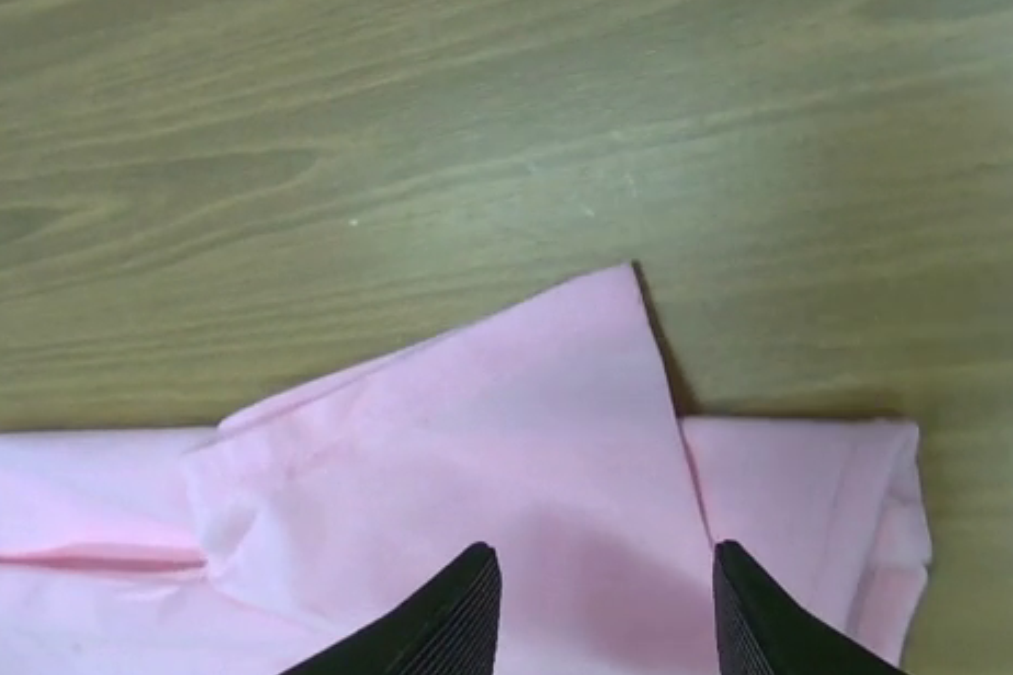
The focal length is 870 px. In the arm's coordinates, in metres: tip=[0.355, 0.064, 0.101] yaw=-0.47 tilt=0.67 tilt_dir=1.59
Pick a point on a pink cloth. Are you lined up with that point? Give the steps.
Pink cloth: at (126, 579)
Where the gripper would land if lowered vertically: (724, 438)
Gap right in the image ≈ -0.223 m
Gap up in the image ≈ -0.073 m
Image right, in the arm's axes = (cos(yaw), sin(yaw)) = (cos(-0.47), sin(-0.47)) = (0.892, -0.453)
Image up, in the arm's axes = (-sin(yaw), cos(yaw)) = (0.453, 0.892)
Move = gap right · image right + gap up · image up = -0.223 · (0.892, -0.453) + (-0.073) · (0.453, 0.892) = (-0.232, 0.036) m
Target = tip + move = (0.355, 0.064) + (-0.232, 0.036) = (0.123, 0.100) m
Distance to move = √((-0.232)² + 0.036²) = 0.235 m
Lined up (within 0.02 m)? 0.235 ≥ 0.02, so no
